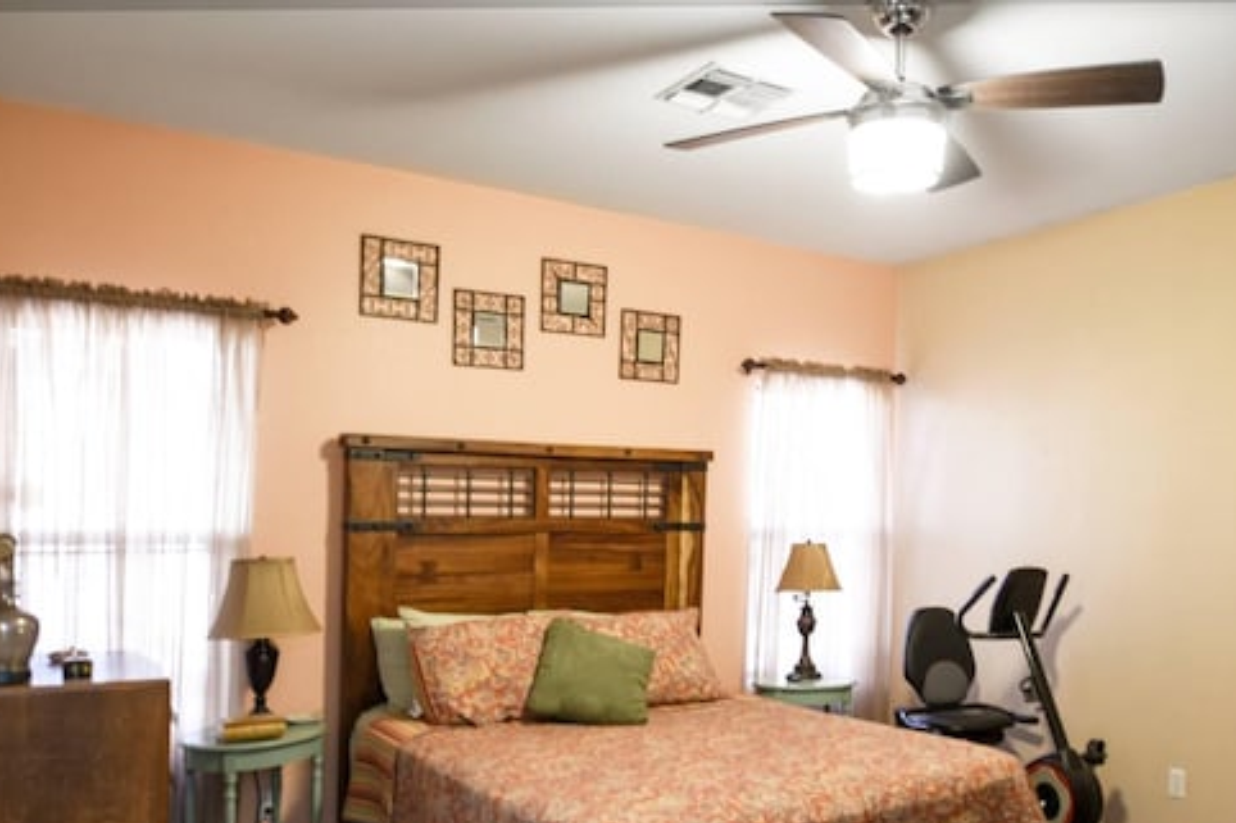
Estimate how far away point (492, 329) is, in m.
4.246
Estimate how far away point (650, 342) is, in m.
4.695
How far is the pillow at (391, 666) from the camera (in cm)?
377.0
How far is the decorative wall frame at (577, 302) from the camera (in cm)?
446.1
